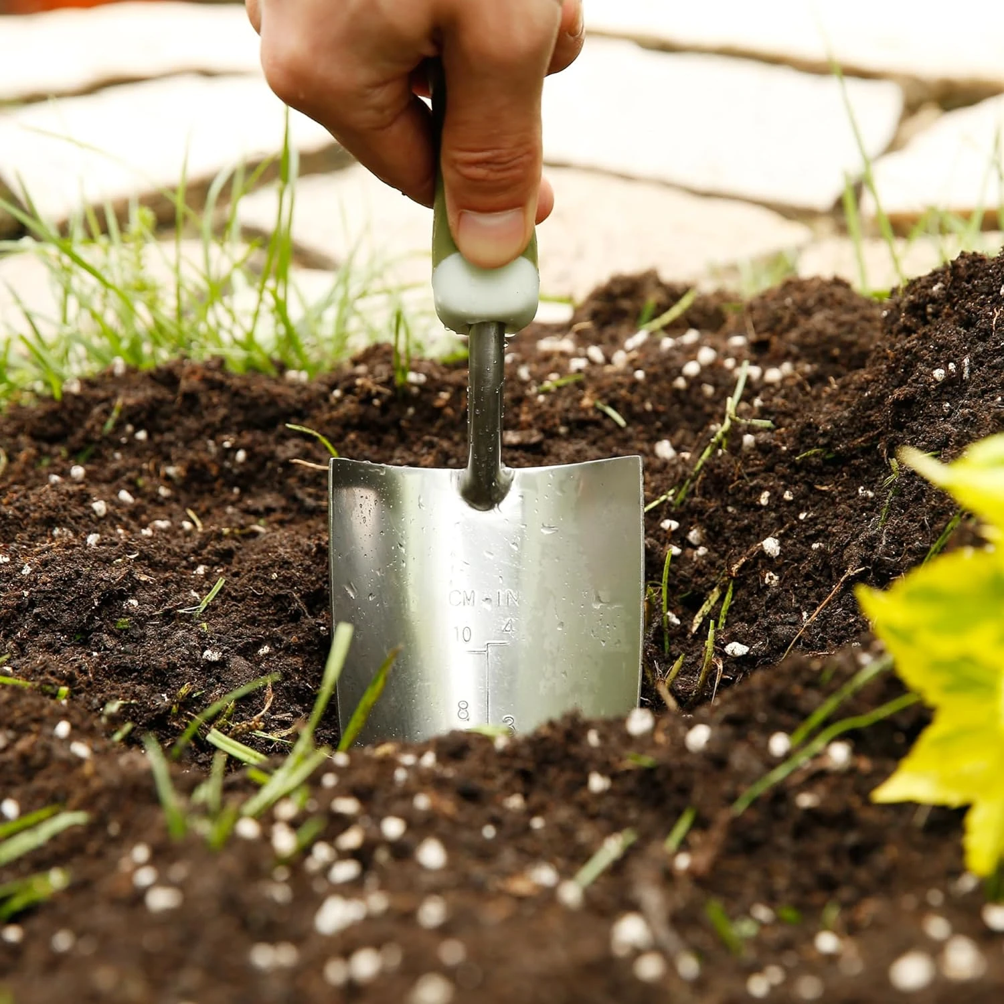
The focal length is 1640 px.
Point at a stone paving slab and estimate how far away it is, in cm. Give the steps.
Pixel: (567, 237)
Edges: (238, 217), (808, 237)
Apparent size = sqrt((808 - 238)**2 + (237 - 217)**2) = 570 px
Physical size ~ 25.9 cm
Distance = focal length * physical size / apparent size = 1640 * 25.9 / 570 = 74.5 cm
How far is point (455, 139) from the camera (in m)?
0.382
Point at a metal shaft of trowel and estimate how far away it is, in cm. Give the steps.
Pixel: (484, 417)
Edges: (484, 508), (486, 321)
Apparent size = sqrt((486 - 484)**2 + (508 - 321)**2) = 187 px
Physical size ~ 5.0 cm
Distance = focal length * physical size / apparent size = 1640 * 5.0 / 187 = 43.9 cm
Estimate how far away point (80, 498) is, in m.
0.470
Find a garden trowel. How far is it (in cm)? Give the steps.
Pixel: (485, 554)
Edges: (440, 88), (490, 725)
Apparent size = sqrt((490 - 440)**2 + (725 - 88)**2) = 639 px
Physical size ~ 16.8 cm
Distance = focal length * physical size / apparent size = 1640 * 16.8 / 639 = 43.1 cm
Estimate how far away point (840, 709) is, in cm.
33.4
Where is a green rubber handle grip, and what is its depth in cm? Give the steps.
Pixel: (465, 278)
Edges: (431, 61), (507, 332)
Apparent size = sqrt((507 - 431)**2 + (332 - 61)**2) = 281 px
Physical size ~ 7.2 cm
Distance = focal length * physical size / apparent size = 1640 * 7.2 / 281 = 42.0 cm
